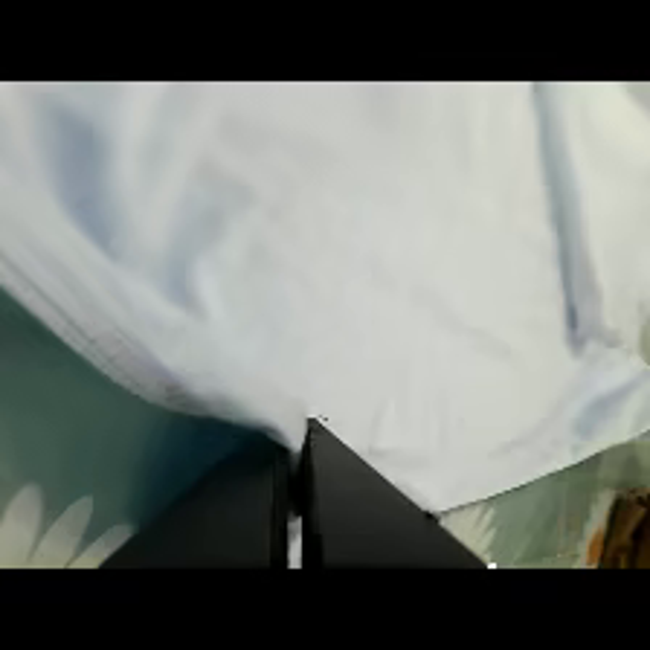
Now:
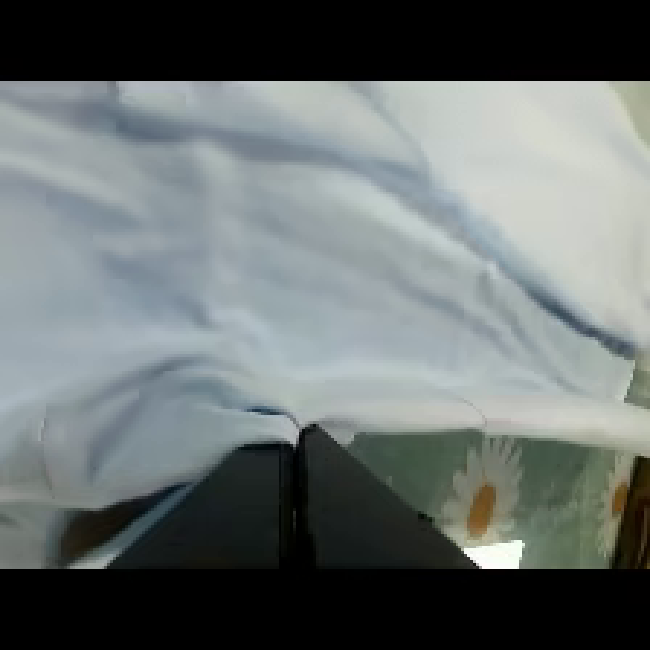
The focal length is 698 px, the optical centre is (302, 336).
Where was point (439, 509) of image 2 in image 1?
hidden
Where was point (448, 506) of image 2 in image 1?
hidden
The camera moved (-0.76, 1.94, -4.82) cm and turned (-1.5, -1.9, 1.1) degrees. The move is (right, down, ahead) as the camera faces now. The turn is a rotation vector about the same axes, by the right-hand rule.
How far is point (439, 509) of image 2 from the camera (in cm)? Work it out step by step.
In image 1: hidden, so can't triangulate
Depth ≈ 45.2 cm
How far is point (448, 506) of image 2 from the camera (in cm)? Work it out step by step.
In image 1: hidden, so can't triangulate
Depth ≈ 46.0 cm
